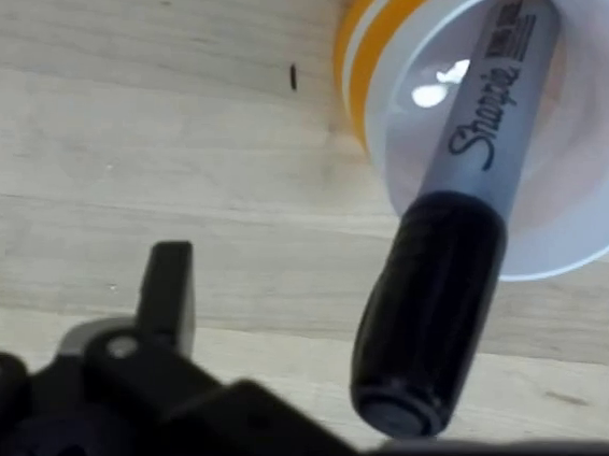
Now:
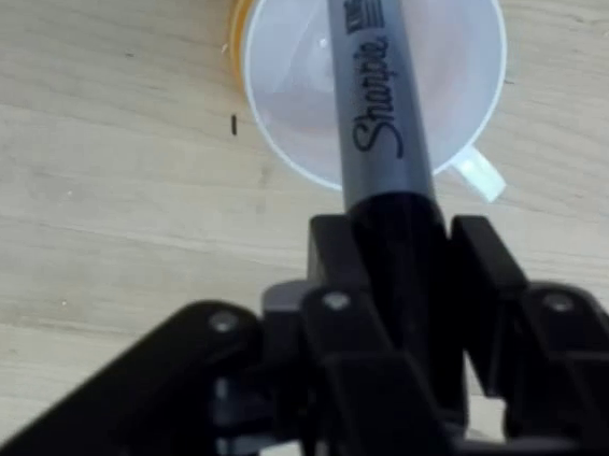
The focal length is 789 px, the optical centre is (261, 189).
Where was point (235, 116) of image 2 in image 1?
[294, 67]
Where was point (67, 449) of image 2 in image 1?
on the gripper
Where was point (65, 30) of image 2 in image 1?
out of view
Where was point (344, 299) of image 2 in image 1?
on the gripper
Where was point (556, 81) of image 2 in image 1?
out of view
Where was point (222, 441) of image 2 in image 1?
on the gripper
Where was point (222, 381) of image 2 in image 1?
on the gripper
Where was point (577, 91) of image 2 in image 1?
out of view
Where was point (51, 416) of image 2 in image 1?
on the gripper
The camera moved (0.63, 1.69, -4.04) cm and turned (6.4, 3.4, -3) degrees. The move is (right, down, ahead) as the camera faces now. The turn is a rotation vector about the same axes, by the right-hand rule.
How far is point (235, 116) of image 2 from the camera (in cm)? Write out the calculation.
Match in image 1: (294, 67)
Lens distortion: small
Corrected for the turn = (294, 67) rotated by (-6.4, -3.4, 3) degrees = (251, 157)
Disparity in y = 157 - 116 = 41 px
Pixels from centre = 157 - 189 = -32 px
Depth = (focal length × move down - pixels from centre × move ahead) / disparity = (789 × 1.69 - (-32) × (-4.04)) / 41 = (1333.41 - 129.28) / 41 = 1204.13 / 41 = 29.4 cm
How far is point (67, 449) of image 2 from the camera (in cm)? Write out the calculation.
Match in image 1: it moves with the camera, so can't triangulate
Estimated depth ≈ 9.2 cm
